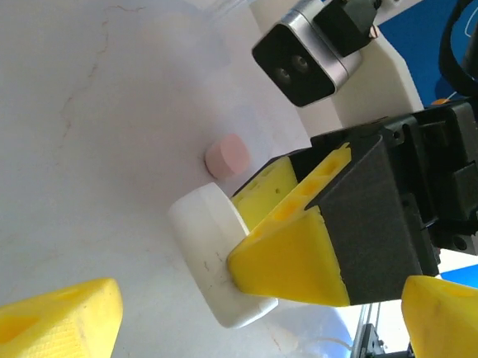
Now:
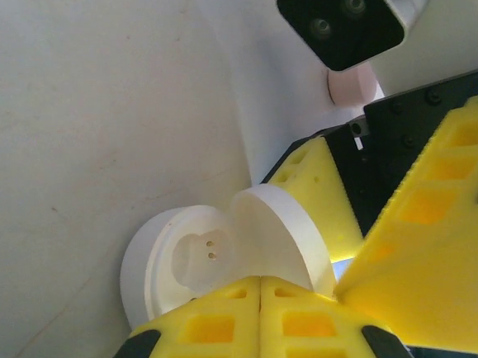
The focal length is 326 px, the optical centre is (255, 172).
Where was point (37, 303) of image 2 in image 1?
out of view
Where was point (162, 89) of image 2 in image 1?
[44, 195]
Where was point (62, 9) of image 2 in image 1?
out of view
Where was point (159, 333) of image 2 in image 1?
on the gripper
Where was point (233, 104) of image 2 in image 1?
[106, 195]
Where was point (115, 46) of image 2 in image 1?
[8, 177]
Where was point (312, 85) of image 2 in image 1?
[188, 169]
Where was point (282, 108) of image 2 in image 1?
[156, 190]
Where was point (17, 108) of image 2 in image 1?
out of view
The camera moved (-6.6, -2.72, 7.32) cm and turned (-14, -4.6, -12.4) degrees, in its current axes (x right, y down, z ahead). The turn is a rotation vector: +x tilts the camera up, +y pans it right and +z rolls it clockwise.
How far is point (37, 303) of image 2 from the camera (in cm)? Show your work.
Same point in image 1: out of view, so can't triangulate
Depth by eye ≈ 7.2 cm
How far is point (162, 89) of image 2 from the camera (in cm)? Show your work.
Same point in image 1: (44, 195)
Lens distortion: small
With the camera's turn undone = (44, 195) rotated by (14, 4.6, 12.4) degrees = (82, 73)
Disparity in x = 82 − 162 = -80 px
Pixels from centre = 82 − 255 = -173 px
Depth = (focal length × move right − pixels from centre × move ahead) / disparity = (326 × (-6.6) − (-173) × 7.32) / (-80) = (-2151.6 − (-1266.36)) / (-80) = -885.24 / (-80) = 11.1 cm
